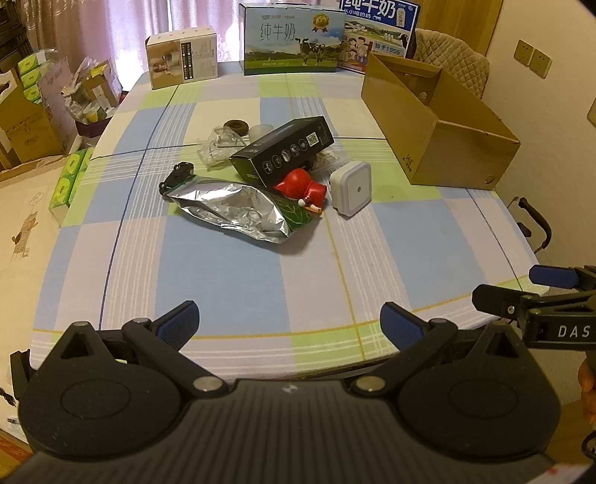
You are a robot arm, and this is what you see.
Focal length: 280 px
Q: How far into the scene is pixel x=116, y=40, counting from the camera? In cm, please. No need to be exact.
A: approx. 106 cm
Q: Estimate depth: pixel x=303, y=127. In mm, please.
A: approx. 350 mm
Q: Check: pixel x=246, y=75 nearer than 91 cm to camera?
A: yes
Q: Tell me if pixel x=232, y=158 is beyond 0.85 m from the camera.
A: no
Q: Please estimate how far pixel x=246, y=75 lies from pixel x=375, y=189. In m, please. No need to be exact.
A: approx. 0.50 m
